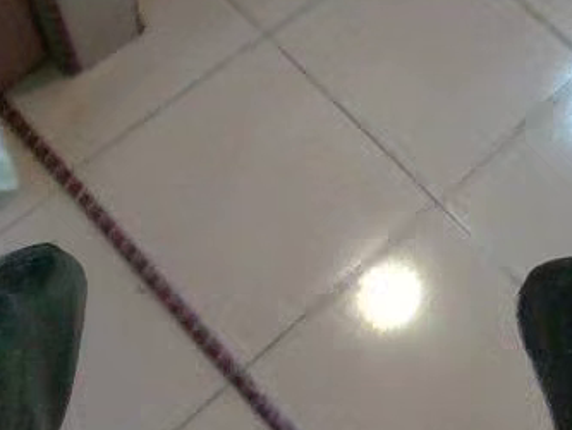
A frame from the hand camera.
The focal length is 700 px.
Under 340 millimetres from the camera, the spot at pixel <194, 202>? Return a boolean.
False
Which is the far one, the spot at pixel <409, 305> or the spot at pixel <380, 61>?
The spot at pixel <380, 61>
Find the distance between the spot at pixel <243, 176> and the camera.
860 millimetres
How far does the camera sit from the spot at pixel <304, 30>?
946 millimetres
